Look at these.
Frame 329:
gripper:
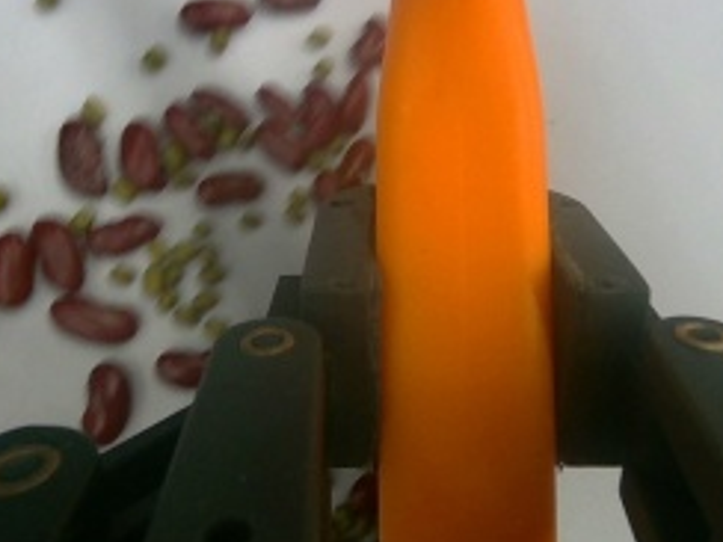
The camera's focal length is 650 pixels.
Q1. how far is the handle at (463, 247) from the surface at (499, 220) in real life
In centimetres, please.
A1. 0.5

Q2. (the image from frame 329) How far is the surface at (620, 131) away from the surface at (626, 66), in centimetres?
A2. 2.2

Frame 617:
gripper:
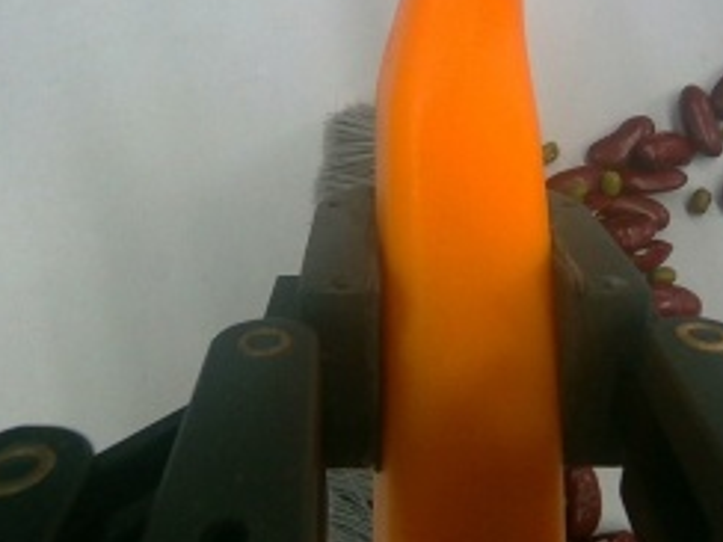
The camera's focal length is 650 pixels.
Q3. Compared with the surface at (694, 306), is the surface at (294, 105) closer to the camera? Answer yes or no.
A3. no

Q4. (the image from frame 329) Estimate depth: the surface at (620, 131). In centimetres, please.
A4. 18.2

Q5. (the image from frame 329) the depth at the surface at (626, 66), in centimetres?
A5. 18.7

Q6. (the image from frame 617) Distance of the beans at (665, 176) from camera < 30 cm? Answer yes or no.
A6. yes

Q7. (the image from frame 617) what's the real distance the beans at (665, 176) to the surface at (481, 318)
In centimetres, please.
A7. 8.5

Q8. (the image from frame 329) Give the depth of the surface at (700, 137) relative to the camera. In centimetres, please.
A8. 19.1

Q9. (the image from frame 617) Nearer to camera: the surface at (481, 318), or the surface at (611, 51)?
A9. surface at (481, 318)

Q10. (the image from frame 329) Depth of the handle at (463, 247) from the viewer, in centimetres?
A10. 6.7

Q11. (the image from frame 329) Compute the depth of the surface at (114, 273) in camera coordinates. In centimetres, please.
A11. 13.9

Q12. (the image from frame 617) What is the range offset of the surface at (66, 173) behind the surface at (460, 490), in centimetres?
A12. 8.6

